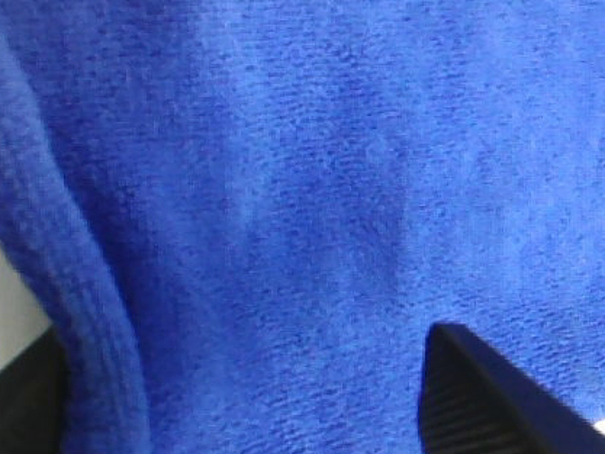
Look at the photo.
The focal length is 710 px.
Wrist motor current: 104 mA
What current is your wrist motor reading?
104 mA.
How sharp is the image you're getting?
Rather soft and slightly blurry.
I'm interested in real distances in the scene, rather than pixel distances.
How much is the distance from the spot at pixel (351, 446) to the spot at pixel (21, 256)? Roughly is fine. Say it as you would aloud.
Eight centimetres
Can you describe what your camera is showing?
A blue, fuzzy-looking cloth fills most of the view, with dark, blurry gripper fingers at the bottom corners and a bit of pale surface at the left edge.
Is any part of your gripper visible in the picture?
Yes, at the bottom corners.
Find the distance between the spot at pixel (301, 115) and the camera. Roughly is fine. Say it as you would aloud.
Thirteen centimetres
